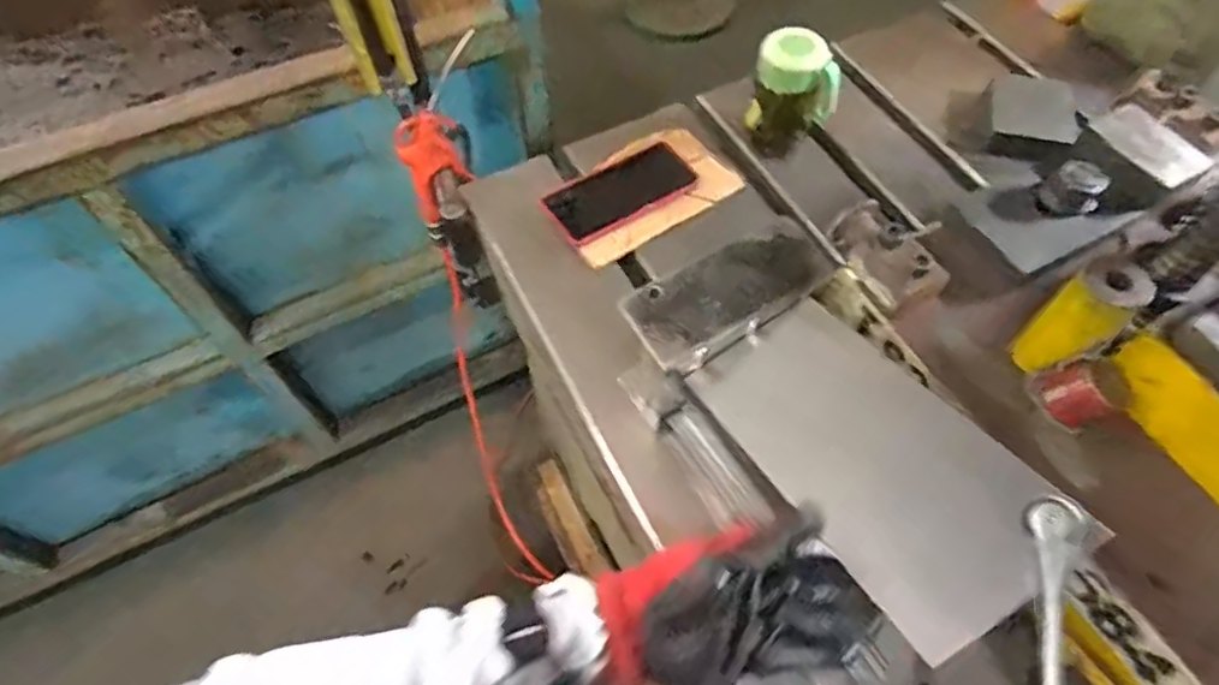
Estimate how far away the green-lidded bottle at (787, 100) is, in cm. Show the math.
Opposite edges: (807, 28), (779, 158)
Actual size ≈ 14.3 cm
Apparent size = √((807 − 779)² + (158 − 28)²) = 133 px
Focal length ≈ 700 px
Depth = focal length × actual size ÷ apparent size = 700 × 14.3 ÷ 133 = 75.3 cm
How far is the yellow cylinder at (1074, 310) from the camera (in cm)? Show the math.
Opposite edges: (1028, 373), (1136, 264)
Actual size ≈ 10.2 cm
Apparent size = √((1136 − 1028)² + (373 − 264)²) = 153 px
Depth = focal length × actual size ÷ apparent size = 700 × 10.2 ÷ 153 = 46.7 cm
